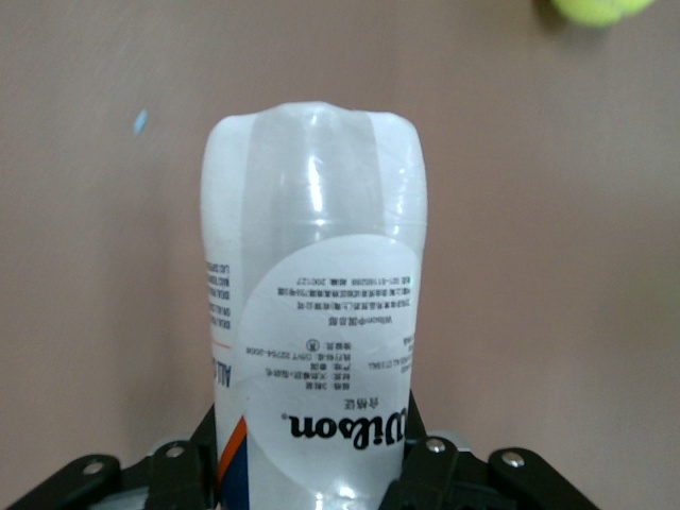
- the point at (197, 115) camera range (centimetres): 20
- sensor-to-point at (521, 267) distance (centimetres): 28
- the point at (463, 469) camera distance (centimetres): 11
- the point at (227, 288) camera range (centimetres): 11
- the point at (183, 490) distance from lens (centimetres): 9
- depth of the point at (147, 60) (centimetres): 19
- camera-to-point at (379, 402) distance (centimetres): 11
